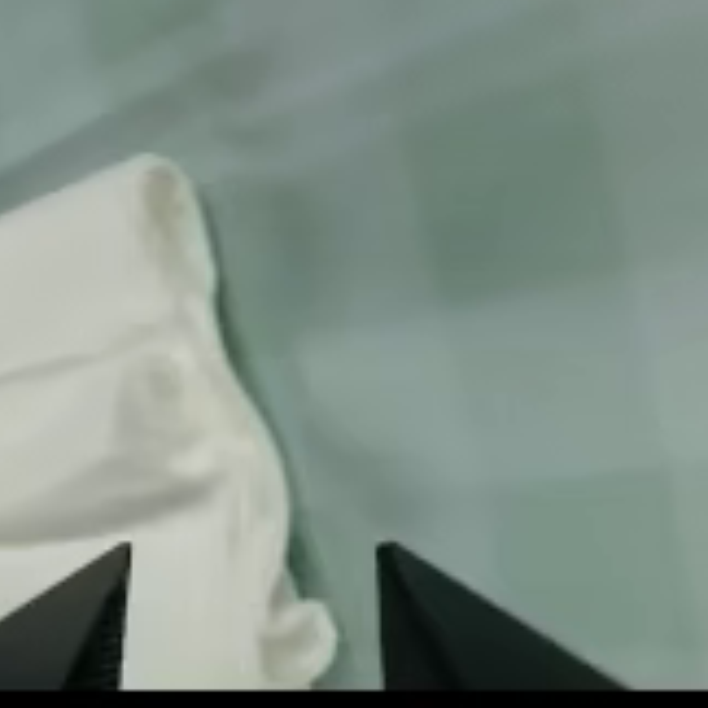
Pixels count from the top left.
Would you say the spot at pixel [504, 662] is behind the spot at pixel [413, 614], depth-wise, from the camera's view? (yes/no)
no
What is the direct line distance between the spot at pixel [439, 644] and the spot at pixel [93, 605]?
About 55 mm.
How far off is the spot at pixel [399, 631] from whoever took this picture?
Close to 177 mm.
How far are the spot at pixel [399, 631] and the spot at pixel [67, 618] from each other?
~59 mm
Let me know the depth of the spot at pixel [439, 644].
Somewhere near 156 mm.
